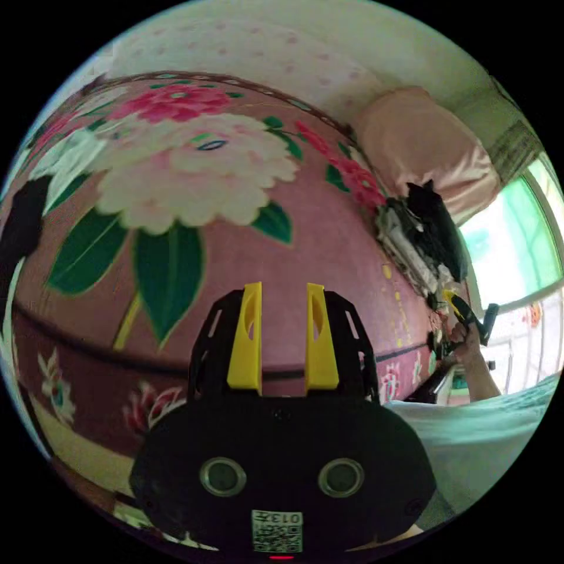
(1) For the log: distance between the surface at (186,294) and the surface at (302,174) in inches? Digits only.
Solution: 9.1
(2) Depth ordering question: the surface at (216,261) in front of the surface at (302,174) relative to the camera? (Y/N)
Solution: Y
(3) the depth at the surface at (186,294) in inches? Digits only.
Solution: 4.4
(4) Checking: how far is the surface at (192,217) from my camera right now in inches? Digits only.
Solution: 5.0
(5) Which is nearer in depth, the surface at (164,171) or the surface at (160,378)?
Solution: surface at (160,378)
